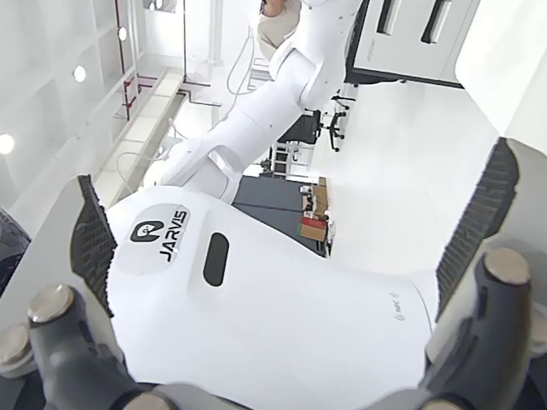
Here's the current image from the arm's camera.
**Compute the real length of the small sticker seen at (151, 245). (in inches)**
about 3.4 inches

**what is distance between the small sticker seen at (151, 245) and the bolt seen at (52, 300)
(in inches)**
about 13.6 inches

**Depth estimate for the bolt seen at (52, 300), please. (in inches)**
about 2.9 inches

